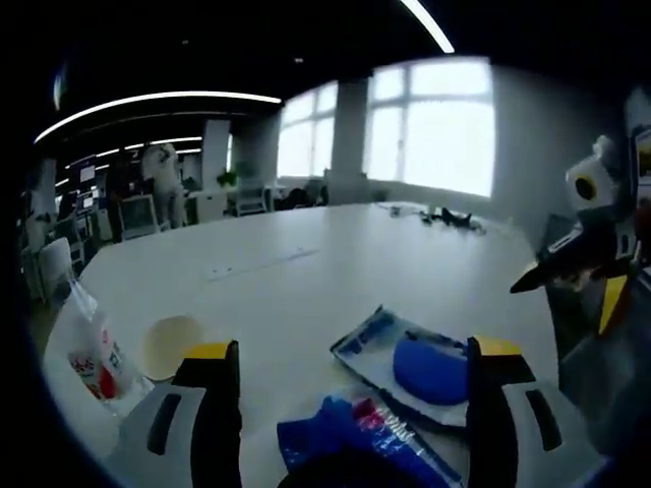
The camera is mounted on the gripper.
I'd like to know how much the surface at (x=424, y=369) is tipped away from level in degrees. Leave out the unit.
3
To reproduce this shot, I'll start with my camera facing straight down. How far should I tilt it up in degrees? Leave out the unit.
72
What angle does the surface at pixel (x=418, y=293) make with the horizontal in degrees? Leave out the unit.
0
